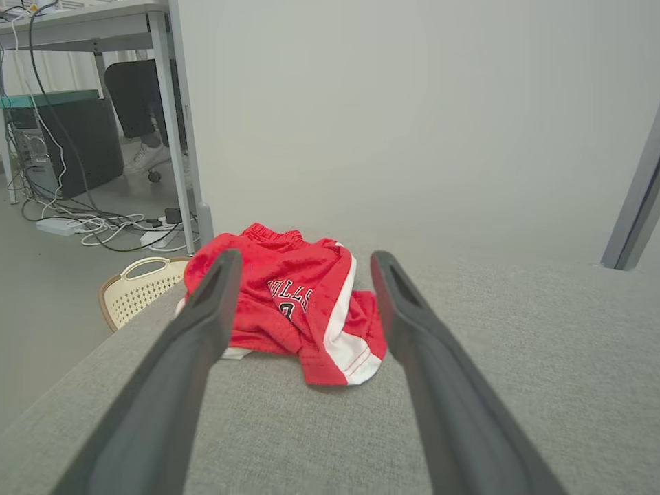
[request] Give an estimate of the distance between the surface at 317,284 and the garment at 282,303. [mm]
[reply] Estimated: 43mm.
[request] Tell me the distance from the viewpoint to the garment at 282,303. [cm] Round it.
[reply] The camera is 30cm from the garment at 282,303.
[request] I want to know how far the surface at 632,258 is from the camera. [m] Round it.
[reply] Close to 0.68m.
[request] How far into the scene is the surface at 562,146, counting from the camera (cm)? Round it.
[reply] 63cm from the camera.
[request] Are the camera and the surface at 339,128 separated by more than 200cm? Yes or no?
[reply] No
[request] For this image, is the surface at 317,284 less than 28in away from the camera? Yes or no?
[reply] Yes
